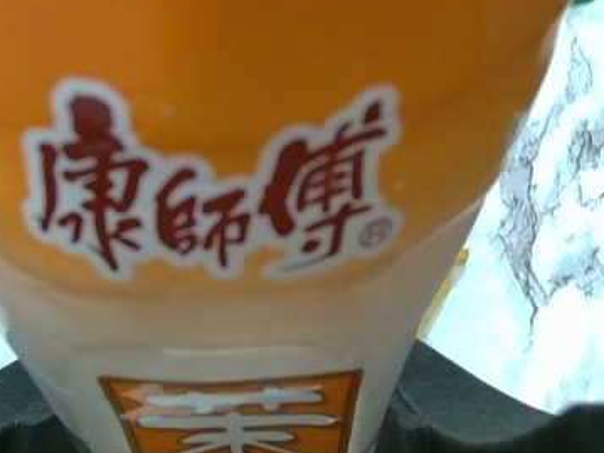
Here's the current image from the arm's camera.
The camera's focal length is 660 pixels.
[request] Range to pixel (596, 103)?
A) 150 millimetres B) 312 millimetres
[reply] B
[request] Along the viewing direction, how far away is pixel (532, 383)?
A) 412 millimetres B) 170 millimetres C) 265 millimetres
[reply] C
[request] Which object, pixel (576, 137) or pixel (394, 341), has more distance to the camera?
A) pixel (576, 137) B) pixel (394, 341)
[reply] A
